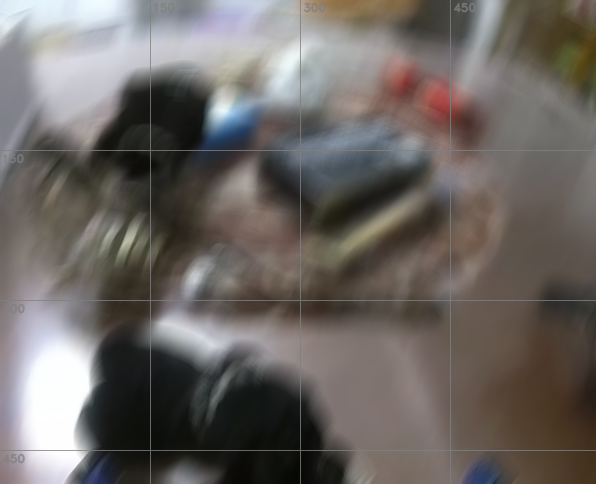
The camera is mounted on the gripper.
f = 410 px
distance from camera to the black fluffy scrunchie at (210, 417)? Roughly 12.2 cm.
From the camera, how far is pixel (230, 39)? Roughly 48.3 cm.
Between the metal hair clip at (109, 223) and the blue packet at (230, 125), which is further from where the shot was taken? The blue packet.
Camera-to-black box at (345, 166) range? Roughly 22.4 cm.
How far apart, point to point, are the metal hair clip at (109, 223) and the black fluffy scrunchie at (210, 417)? Roughly 10.3 cm.
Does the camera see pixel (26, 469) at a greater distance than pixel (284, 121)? No.
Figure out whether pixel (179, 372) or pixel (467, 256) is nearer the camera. Pixel (179, 372).
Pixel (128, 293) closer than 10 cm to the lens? No.
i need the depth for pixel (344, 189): Roughly 21.0 cm.
